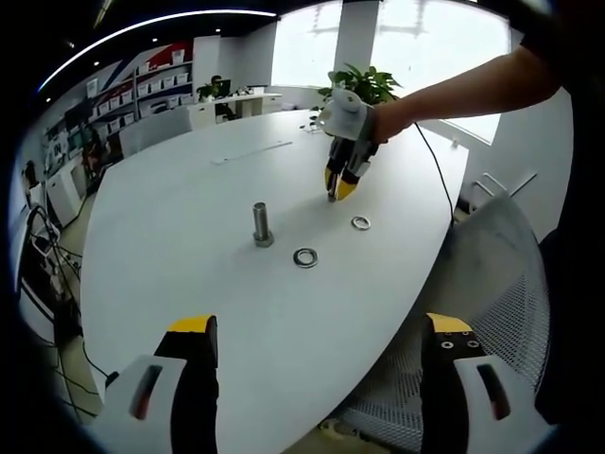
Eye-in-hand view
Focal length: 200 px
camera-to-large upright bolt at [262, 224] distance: 270 millimeters
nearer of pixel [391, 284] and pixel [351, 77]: Pixel [391, 284]
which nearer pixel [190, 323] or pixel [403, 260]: Pixel [190, 323]
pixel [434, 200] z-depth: 460 millimeters
